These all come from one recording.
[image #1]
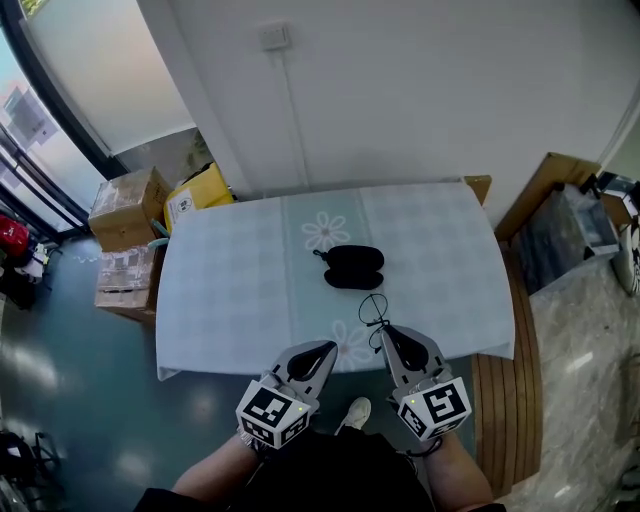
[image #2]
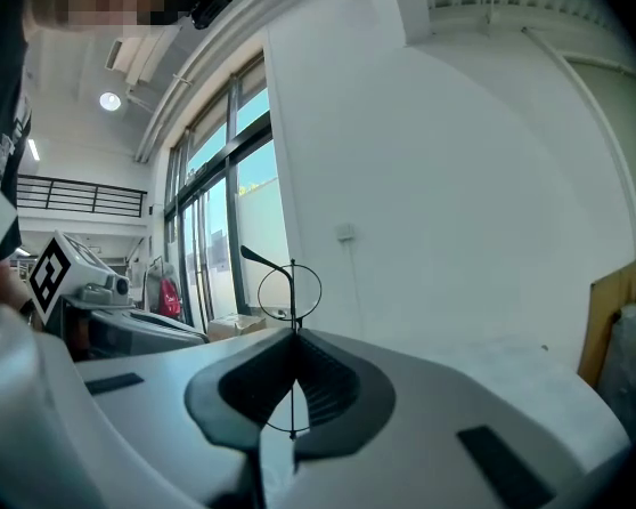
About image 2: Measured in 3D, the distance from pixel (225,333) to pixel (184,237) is 2.111 meters.
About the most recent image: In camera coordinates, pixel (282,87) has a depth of 1.080 meters.
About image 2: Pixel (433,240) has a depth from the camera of 0.698 meters.
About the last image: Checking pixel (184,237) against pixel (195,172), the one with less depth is pixel (195,172).
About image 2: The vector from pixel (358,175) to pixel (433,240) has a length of 0.485 meters.
